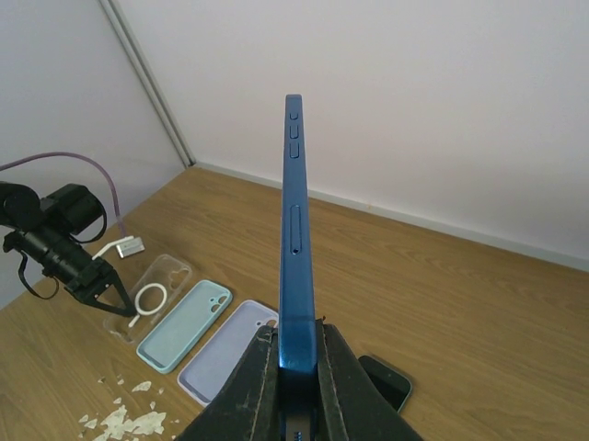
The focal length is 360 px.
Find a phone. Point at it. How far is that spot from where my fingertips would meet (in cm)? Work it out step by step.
Where the fingertips would meet: at (297, 345), depth ~ 9.6 cm
Phone: at (391, 383), depth ~ 40.3 cm
Ahead = object depth - fingertip depth = 40.3 - 9.6 = 30.7 cm
Right of the fingertips ~ 10.7 cm
Down from the fingertips ~ 14.9 cm
Distance = sqrt(ahead**2 + right**2 + down**2) = sqrt(30.7**2 + 10.7**2 + 14.9**2) = 35.8 cm
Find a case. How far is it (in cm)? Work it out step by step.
Location: (205, 374)
Edge pixels: (189, 393), (264, 306)
Size in the image = sqrt((264 - 189)**2 + (393 - 306)**2) = 115 px
Real size ~ 15.1 cm
Depth = focal length * real size / size in the image = 360 * 15.1 / 115 = 47.3 cm
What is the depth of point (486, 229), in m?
0.542
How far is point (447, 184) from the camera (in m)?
0.534
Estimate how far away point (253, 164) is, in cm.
81.9
